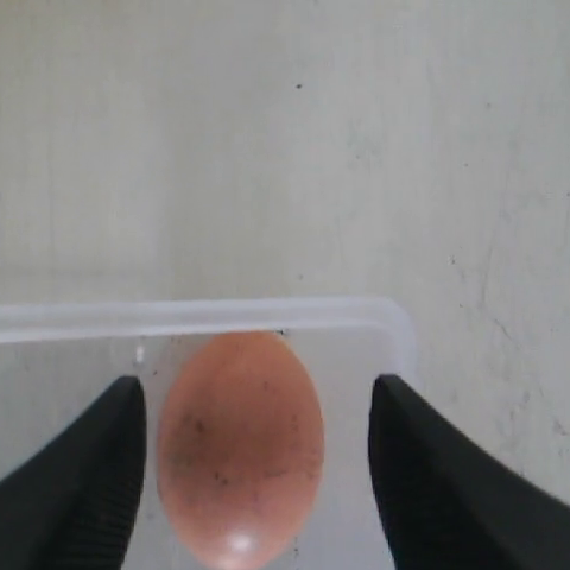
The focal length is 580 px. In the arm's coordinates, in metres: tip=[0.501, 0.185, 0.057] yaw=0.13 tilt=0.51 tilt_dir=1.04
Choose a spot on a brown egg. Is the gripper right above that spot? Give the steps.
Brown egg: at (241, 438)
Where the gripper would land: (246, 403)
Gap right in the picture ~ -0.001 m
Gap up in the picture ~ -0.008 m
Picture right, in the arm's axes = (cos(yaw), sin(yaw)) = (cos(0.13), sin(0.13)) = (0.992, 0.130)
Picture up, in the arm's axes = (-sin(yaw), cos(yaw)) = (-0.130, 0.992)
Move = gap right * picture right + gap up * picture up = -0.001 * (0.992, 0.130) + (-0.008) * (-0.130, 0.992) = (0.000, -0.008) m
Target = tip + move = (0.501, 0.185) + (0.000, -0.008) = (0.501, 0.177) m
Distance to move = sqrt(0.000**2 + (-0.008)**2) = 0.008 m
Lined up (within 0.02 m)? 0.008 < 0.02, so yes
